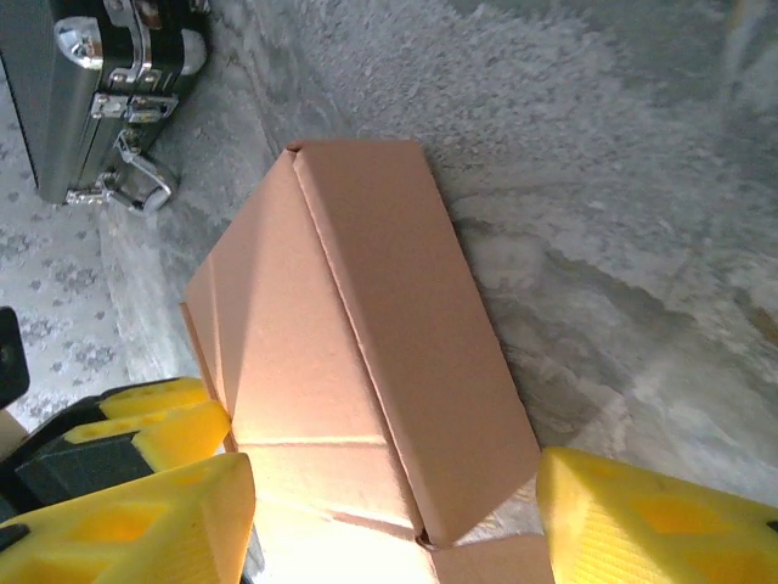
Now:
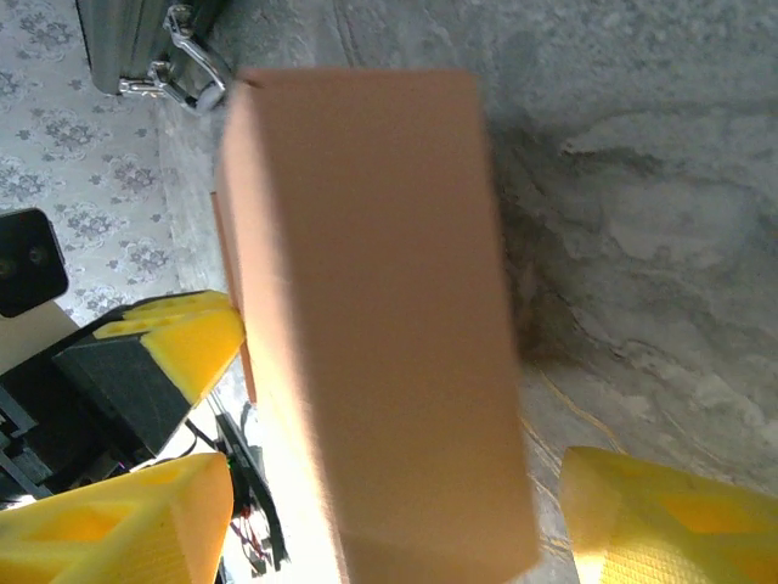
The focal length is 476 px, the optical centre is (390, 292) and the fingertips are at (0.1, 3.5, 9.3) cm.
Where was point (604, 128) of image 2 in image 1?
[457, 206]
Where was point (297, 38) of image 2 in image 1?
[234, 150]
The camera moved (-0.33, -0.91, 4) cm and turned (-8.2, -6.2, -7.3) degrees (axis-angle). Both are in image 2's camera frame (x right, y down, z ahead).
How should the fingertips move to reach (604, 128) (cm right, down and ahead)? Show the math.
Match in image 1: (457, 206)
Lens distortion: small
Corrected for the turn = (457, 206) rotated by (8.2, 6.2, 7.3) degrees = (530, 144)
Parallax in x = 530 - 604 = -74 px
Pixels from centre = 530 - 390 = 140 px
Depth = (focal length × move right - pixels from centre × move ahead) / parallax = (476 × (-0.33) - 140 × 4) / (-74) = (-157.08 - 560) / (-74) = -717.08 / (-74) = 9.7 cm
Right of the camera = (x - centre x) × depth / focal length = (604 - 390) × 9.7 / 476 = 4.4 cm
Down from the camera = (y - centre y) × depth / focal length = (128 - 292) × 9.7 / 476 = -3.3 cm
Offset = (right, down, depth) - fingertips = (4.4, -3.3, 9.7) - (0.1, 3.5, 9.3) = (4.3, -6.8, 0.4) cm
Is that point where the fingertips would close? no
